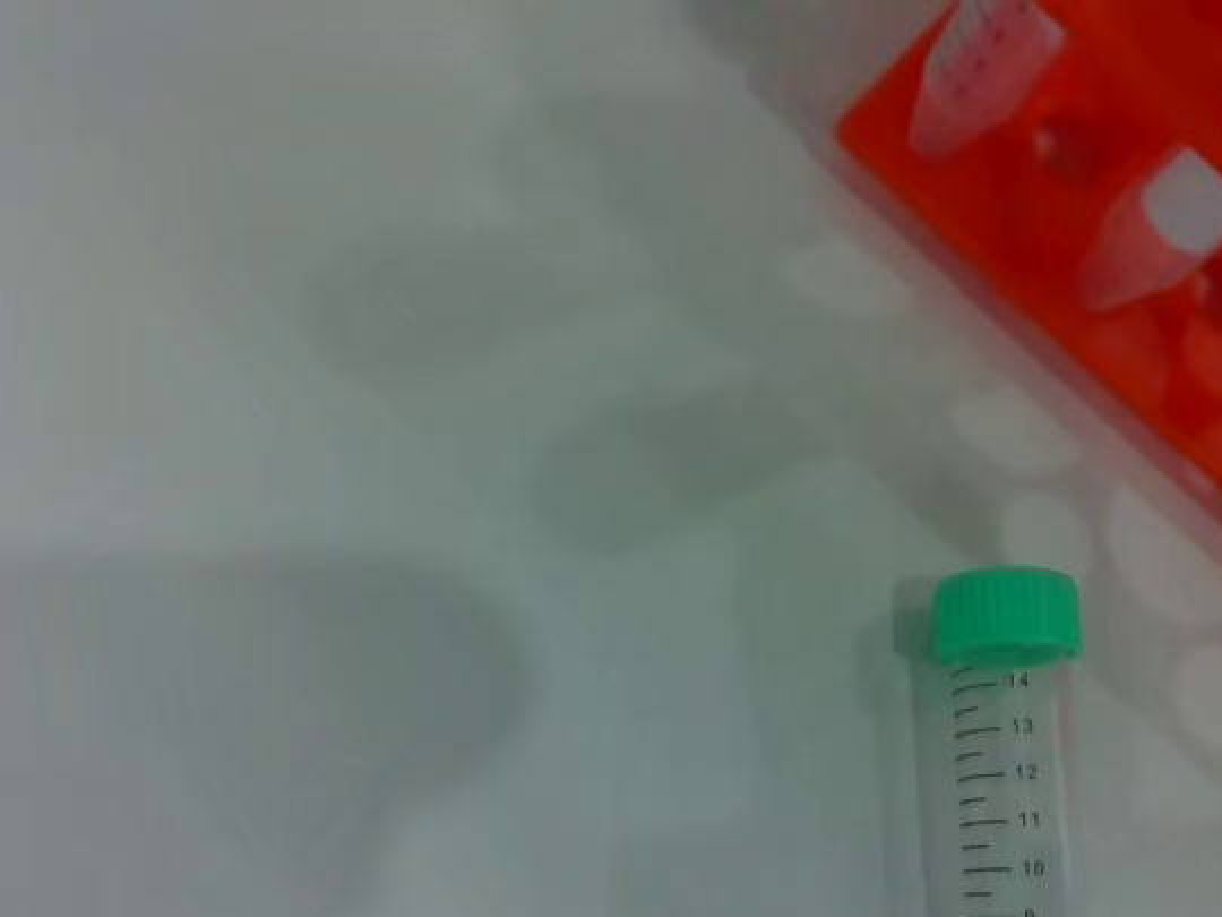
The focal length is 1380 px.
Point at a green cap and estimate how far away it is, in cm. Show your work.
Position in the image: (1008, 616)
Edges: (935, 618), (1078, 618)
Apparent span = 1078 - 935 = 143 px
Actual span ≈ 1.9 cm
Depth = focal length * actual span / apparent span = 1380 * 1.9 / 143 = 18.3 cm
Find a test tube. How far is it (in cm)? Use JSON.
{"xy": [999, 798], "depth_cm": 19.0}
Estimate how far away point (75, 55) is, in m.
0.191
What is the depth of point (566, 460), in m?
0.196
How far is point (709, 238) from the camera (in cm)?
21.2
